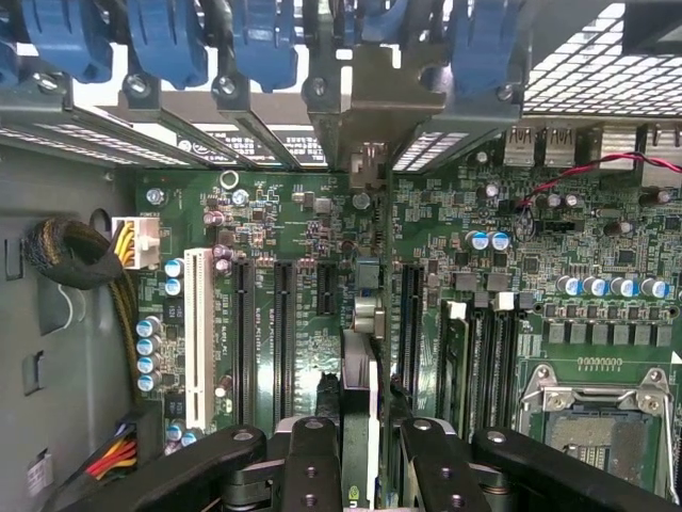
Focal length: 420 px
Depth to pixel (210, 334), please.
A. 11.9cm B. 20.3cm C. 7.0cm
B. 20.3cm
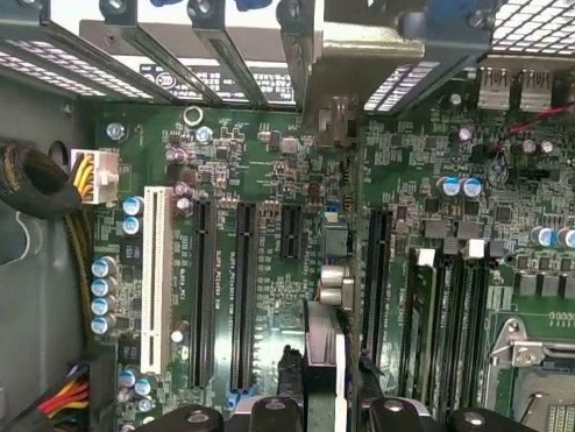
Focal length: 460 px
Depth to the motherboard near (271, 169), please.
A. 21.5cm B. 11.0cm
A. 21.5cm
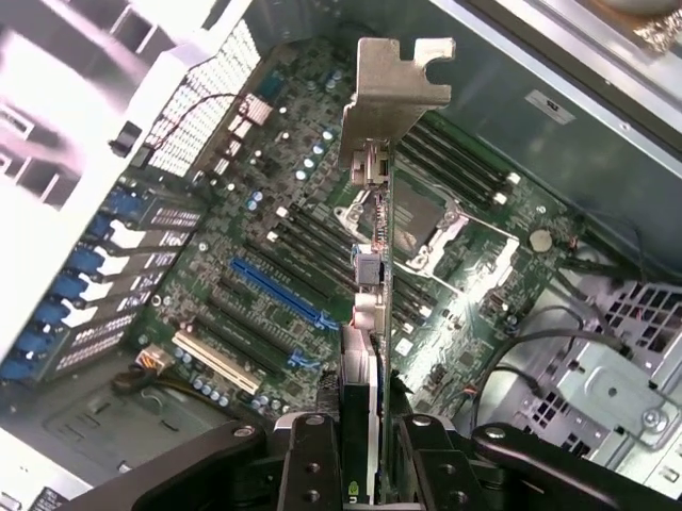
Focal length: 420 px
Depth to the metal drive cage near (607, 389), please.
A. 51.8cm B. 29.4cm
B. 29.4cm
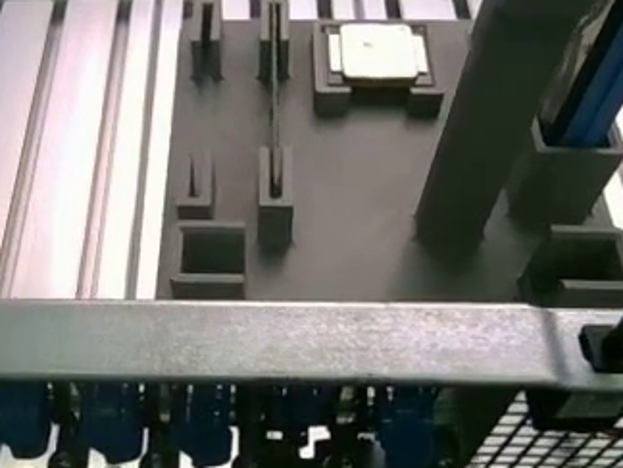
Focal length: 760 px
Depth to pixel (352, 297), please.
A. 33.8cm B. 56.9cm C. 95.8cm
A. 33.8cm
